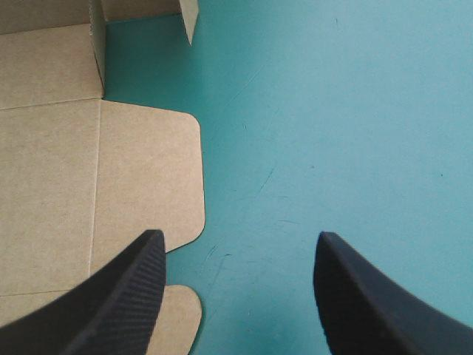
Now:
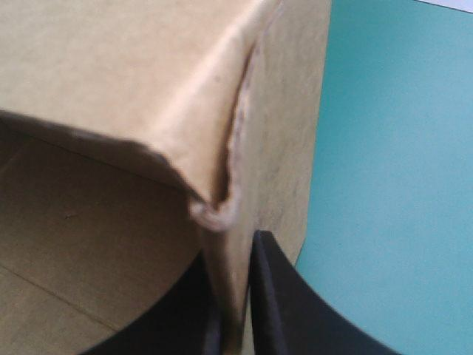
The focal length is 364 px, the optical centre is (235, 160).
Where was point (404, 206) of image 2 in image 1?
[286, 22]
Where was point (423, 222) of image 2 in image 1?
[297, 27]
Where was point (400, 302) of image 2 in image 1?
[290, 70]
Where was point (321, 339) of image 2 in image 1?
on the gripper
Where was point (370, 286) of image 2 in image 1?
[273, 67]
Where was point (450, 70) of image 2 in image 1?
out of view
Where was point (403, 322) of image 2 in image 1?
[293, 78]
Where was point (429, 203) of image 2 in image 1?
[299, 17]
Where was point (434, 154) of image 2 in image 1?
out of view
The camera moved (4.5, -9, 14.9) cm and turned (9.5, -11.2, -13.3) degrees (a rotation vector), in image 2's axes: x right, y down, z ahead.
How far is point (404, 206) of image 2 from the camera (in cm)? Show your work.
In image 1: (286, 22)
Lens distortion: small
With the camera's turn undone = (286, 22) rotated by (-9.5, 11.2, 13.3) degrees = (381, 105)
Disparity in y = 105 - 206 = -101 px
Pixels from centre = 105 - 160 = -55 px
Depth = (focal length * move down - pixels from centre * move ahead) / disparity = (364 * (-9) - (-55) * 14.9) / (-101) = (-3276 - (-819.5)) / (-101) = -2456.5 / (-101) = 24.3 cm
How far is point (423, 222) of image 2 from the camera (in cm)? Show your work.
In image 1: (297, 27)
Lens distortion: small
With the camera's turn undone = (297, 27) rotated by (-9.5, 11.2, 13.3) degrees = (392, 112)
Disparity in y = 112 - 222 = -110 px
Pixels from centre = 112 - 160 = -48 px
Depth = (focal length * move down - pixels from centre * move ahead) / disparity = (364 * (-9) - (-48) * 14.9) / (-110) = (-3276 - (-715.2)) / (-110) = -2560.8 / (-110) = 23.3 cm
